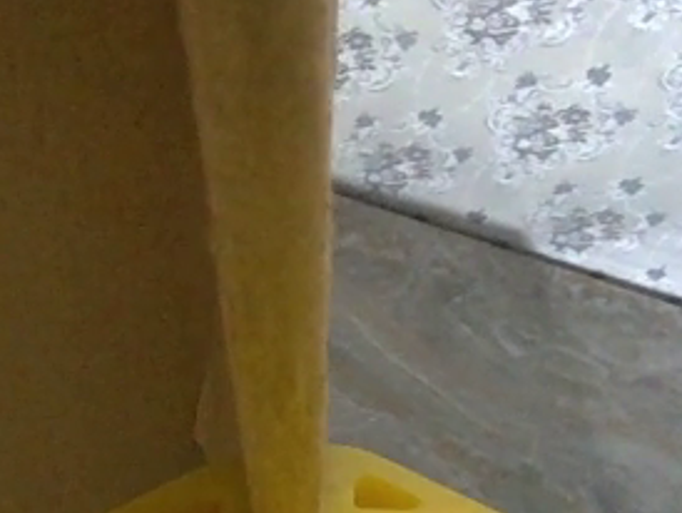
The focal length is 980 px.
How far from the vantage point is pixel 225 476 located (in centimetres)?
9.0

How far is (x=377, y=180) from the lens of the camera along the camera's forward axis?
1.809 feet

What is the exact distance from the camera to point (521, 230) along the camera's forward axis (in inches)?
22.65

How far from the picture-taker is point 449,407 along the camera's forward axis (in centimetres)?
51.8

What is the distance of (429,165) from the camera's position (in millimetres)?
535

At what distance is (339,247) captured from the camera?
1.772ft

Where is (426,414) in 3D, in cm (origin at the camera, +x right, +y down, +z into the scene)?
(4.3, 7.9, 51.1)

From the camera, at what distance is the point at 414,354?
1.724 ft

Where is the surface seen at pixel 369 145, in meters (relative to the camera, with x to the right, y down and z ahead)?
(0.015, -0.061, 0.527)

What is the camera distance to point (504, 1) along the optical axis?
1.412 feet

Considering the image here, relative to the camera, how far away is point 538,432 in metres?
0.53
